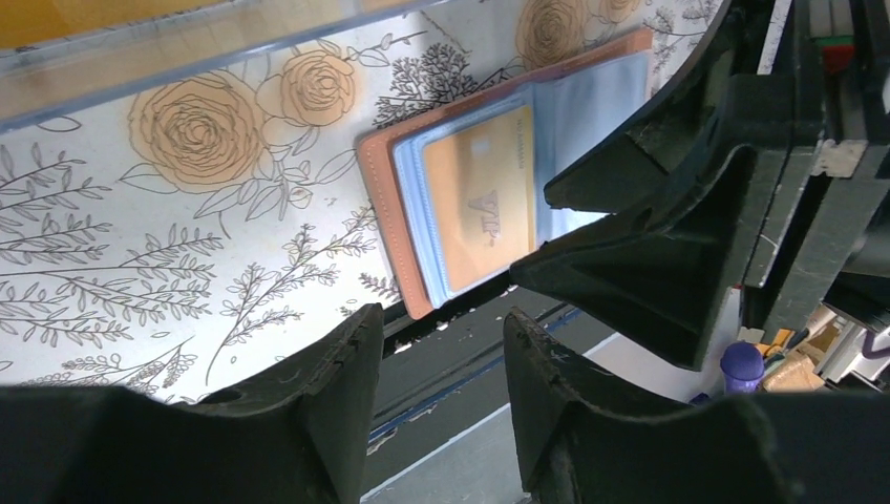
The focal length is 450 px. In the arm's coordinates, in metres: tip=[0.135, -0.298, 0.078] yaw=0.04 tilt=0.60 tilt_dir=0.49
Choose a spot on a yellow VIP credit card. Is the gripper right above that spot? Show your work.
Yellow VIP credit card: pixel (480, 160)
Where the gripper would land: (359, 221)
Offset right in the image: about 0.055 m
Offset up in the image: about 0.021 m
Image right, in the arm's axes = (cos(yaw), sin(yaw)) = (cos(0.04), sin(0.04)) = (0.999, 0.040)
Image up, in the arm's axes = (-sin(yaw), cos(yaw)) = (-0.040, 0.999)
Move = offset right * image right + offset up * image up = 0.055 * (0.999, 0.040) + 0.021 * (-0.040, 0.999) = (0.054, 0.023) m
Target = tip + move = (0.135, -0.298) + (0.054, 0.023) = (0.189, -0.275) m
Distance to move = sqrt(0.054^2 + 0.023^2) = 0.059 m
Lined up (within 0.02 m)? 0.059 >= 0.02, so no
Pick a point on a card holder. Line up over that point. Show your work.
Card holder: pixel (567, 110)
Where the gripper would land: (359, 221)
Offset right in the image: about 0.100 m
Offset up in the image: about 0.036 m
Image right, in the arm's axes = (cos(yaw), sin(yaw)) = (cos(0.04), sin(0.04)) = (0.999, 0.040)
Image up, in the arm's axes = (-sin(yaw), cos(yaw)) = (-0.040, 0.999)
Move = offset right * image right + offset up * image up = 0.100 * (0.999, 0.040) + 0.036 * (-0.040, 0.999) = (0.098, 0.040) m
Target = tip + move = (0.135, -0.298) + (0.098, 0.040) = (0.233, -0.258) m
Distance to move = sqrt(0.098^2 + 0.040^2) = 0.106 m
Lined up already (within 0.02 m)? 0.106 >= 0.02, so no
